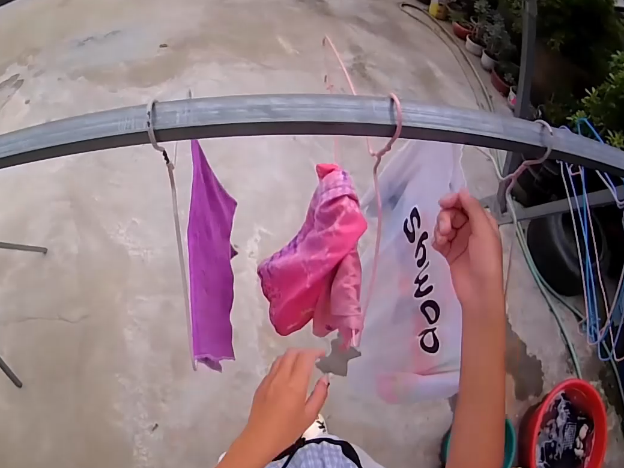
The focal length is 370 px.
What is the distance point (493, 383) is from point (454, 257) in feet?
0.451

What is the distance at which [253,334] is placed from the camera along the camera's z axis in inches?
54.67

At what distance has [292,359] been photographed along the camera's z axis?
0.389 metres

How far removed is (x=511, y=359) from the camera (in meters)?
1.477

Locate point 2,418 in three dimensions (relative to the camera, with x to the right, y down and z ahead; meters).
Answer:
(-1.350, 0.817, 1.062)

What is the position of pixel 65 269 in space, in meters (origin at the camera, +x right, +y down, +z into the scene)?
(-1.136, 0.145, 1.440)

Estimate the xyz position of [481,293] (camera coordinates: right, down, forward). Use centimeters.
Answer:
(16.7, 5.0, 32.7)

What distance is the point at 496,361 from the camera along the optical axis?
320mm

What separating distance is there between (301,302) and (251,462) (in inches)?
10.47

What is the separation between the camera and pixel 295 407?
35.3cm

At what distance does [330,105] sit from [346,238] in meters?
0.226

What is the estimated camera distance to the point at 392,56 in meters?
2.493

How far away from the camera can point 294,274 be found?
545 mm

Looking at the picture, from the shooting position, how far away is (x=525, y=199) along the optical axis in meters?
1.999

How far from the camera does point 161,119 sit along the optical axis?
0.244 meters

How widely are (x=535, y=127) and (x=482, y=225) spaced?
112mm

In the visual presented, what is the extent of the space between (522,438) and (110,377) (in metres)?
1.799
